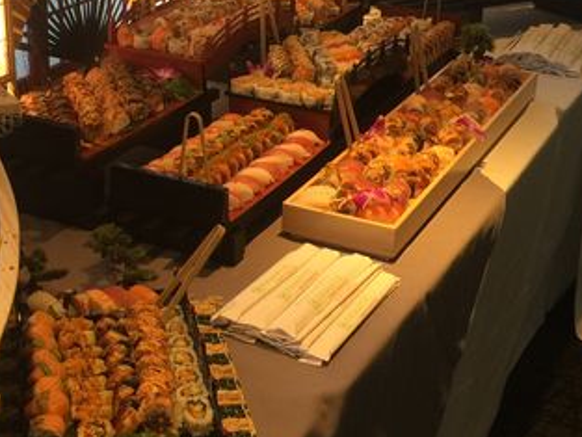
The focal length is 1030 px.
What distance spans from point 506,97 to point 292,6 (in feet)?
2.50

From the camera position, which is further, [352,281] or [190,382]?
[352,281]

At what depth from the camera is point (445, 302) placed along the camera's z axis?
7.43ft

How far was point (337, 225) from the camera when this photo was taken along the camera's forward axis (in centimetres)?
224

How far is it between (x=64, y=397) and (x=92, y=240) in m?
0.66

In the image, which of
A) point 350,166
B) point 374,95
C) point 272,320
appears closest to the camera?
point 272,320

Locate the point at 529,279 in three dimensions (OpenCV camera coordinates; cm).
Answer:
(69, 17, 306)

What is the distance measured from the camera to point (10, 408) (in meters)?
1.60

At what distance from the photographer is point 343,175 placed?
239 cm

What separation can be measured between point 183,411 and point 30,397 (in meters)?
0.23

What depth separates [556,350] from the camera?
11.7 feet

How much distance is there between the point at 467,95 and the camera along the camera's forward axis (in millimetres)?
2925

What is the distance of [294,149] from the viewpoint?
2.50 m

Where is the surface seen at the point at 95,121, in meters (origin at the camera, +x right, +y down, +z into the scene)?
(-0.46, -0.23, 2.38)

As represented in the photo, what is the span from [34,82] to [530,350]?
1.87m

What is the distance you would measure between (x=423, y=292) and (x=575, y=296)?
1741 millimetres

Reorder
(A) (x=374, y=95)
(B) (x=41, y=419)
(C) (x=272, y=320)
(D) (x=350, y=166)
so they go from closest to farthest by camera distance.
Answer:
(B) (x=41, y=419), (C) (x=272, y=320), (D) (x=350, y=166), (A) (x=374, y=95)

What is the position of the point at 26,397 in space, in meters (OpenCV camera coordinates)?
(-0.40, 0.27, 1.58)

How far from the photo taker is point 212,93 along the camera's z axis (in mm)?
2737

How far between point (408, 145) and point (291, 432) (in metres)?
1.03

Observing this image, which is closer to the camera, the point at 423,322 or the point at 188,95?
the point at 423,322

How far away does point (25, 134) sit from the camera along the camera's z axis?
2.25m
